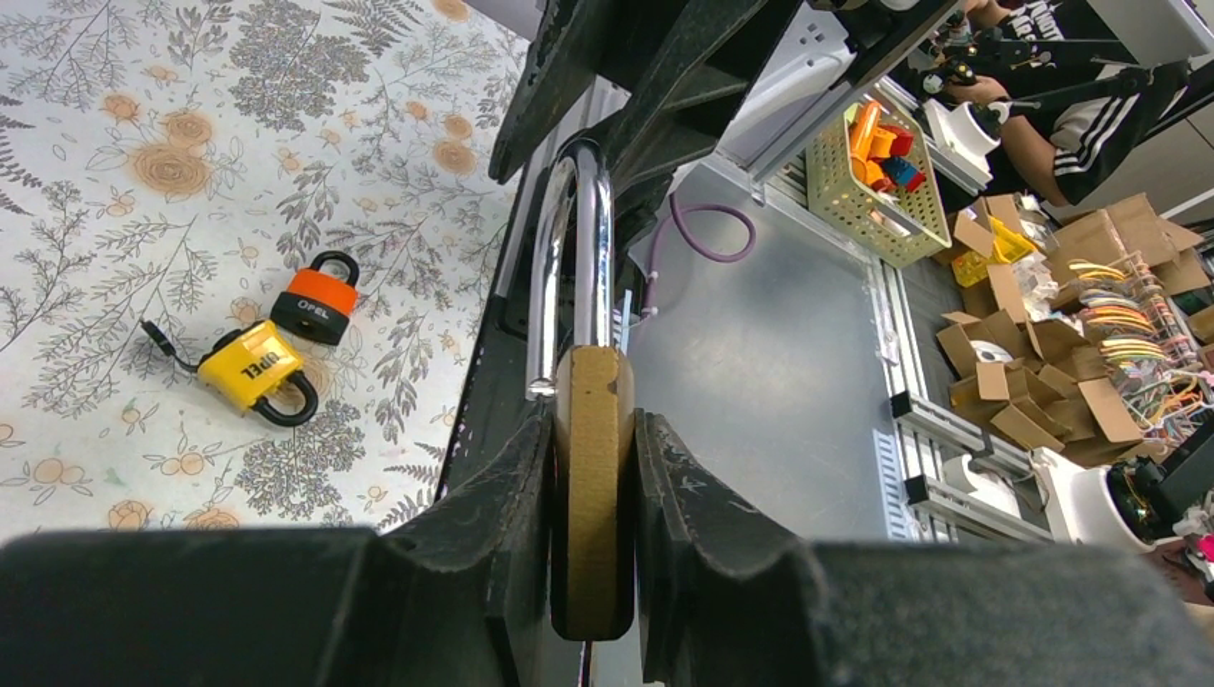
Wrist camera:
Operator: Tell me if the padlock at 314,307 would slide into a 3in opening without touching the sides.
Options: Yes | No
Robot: Yes
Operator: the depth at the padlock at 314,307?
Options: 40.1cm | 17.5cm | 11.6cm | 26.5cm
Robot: 40.1cm
